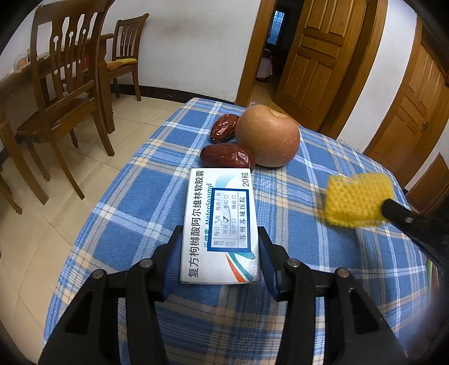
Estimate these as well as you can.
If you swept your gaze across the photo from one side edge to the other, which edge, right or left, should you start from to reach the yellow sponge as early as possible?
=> Right.
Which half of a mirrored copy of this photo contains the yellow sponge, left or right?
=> Left.
